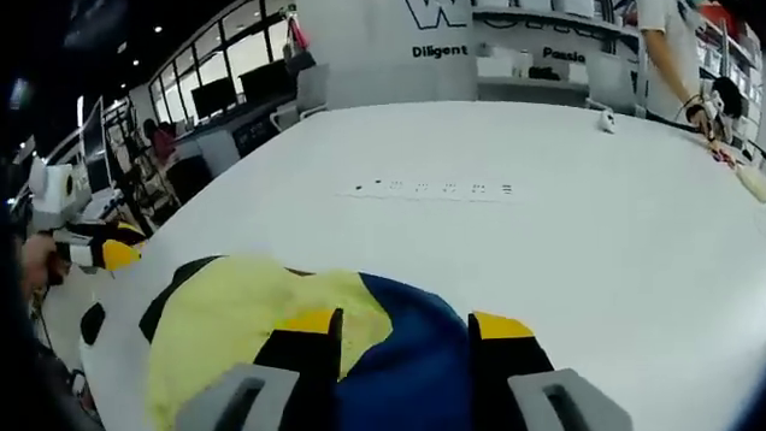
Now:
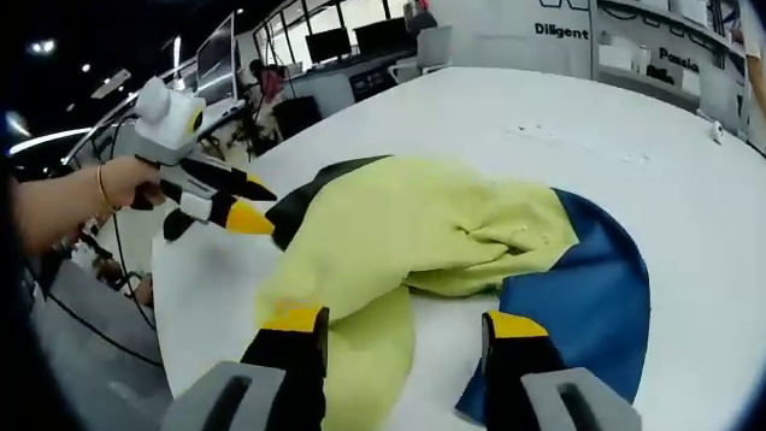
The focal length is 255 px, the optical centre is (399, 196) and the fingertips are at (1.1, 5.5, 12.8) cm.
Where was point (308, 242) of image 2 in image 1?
[160, 361]
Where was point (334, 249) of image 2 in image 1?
[176, 367]
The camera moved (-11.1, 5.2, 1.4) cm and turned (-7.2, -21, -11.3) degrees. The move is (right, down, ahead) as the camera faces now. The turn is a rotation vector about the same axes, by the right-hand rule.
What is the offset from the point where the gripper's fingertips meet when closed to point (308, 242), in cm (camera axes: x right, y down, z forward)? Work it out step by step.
In image 1: (160, 361)
Lens distortion: too large to triangulate
Depth ~ 18.8 cm
Right of the camera ~ -7.1 cm
Down from the camera ~ 3.6 cm
Offset = (right, down, depth) - fingertips = (-7.1, 3.6, 18.8) - (1.1, 5.5, 12.8) = (-8.2, -1.9, 6.0) cm
Would the fingertips close on that exact spot? no
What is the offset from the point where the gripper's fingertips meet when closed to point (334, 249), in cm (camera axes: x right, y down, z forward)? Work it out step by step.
In image 1: (176, 367)
Lens distortion: too large to triangulate
Depth ~ 17.6 cm
Right of the camera ~ -4.7 cm
Down from the camera ~ 3.8 cm
Offset = (right, down, depth) - fingertips = (-4.7, 3.8, 17.6) - (1.1, 5.5, 12.8) = (-5.8, -1.7, 4.8) cm
Would the fingertips close on that exact spot? no
